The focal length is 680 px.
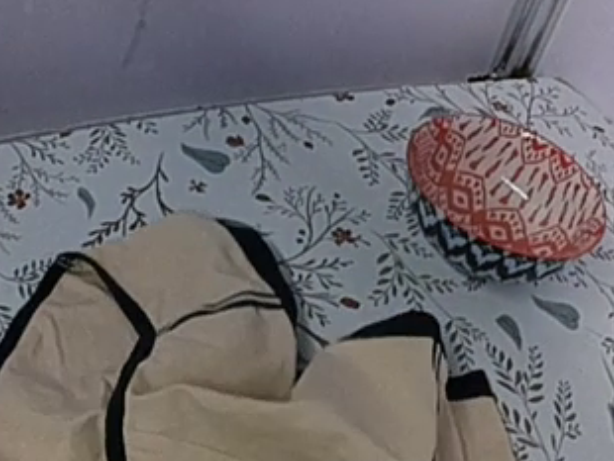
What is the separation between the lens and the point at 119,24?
1.429 feet

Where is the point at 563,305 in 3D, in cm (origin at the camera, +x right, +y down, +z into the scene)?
(14.9, 4.3, 37.0)

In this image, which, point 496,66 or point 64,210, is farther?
point 496,66

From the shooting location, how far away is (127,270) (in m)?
0.317

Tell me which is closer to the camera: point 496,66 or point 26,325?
point 26,325

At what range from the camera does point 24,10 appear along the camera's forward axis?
0.395 m

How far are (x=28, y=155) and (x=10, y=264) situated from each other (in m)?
0.085

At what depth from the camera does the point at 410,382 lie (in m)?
0.265

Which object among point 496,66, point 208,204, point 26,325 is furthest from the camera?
point 496,66

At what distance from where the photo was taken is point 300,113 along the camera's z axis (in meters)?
0.451

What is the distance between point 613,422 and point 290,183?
227 mm

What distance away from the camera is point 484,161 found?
0.402 m

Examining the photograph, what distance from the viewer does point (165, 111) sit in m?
0.504

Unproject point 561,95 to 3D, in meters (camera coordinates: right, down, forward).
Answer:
(0.221, -0.120, 0.553)

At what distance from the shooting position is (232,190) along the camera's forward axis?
387 millimetres

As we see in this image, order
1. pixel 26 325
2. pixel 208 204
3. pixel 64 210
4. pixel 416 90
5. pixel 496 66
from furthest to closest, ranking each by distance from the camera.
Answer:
pixel 496 66 → pixel 416 90 → pixel 208 204 → pixel 64 210 → pixel 26 325

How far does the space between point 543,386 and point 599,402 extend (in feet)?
0.110

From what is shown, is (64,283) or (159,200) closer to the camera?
(64,283)

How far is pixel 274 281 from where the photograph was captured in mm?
335

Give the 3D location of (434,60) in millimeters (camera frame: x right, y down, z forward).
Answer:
(113, -154, 586)

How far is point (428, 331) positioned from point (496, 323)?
8.1cm

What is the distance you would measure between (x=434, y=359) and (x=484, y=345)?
0.234 ft

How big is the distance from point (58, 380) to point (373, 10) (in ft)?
1.239
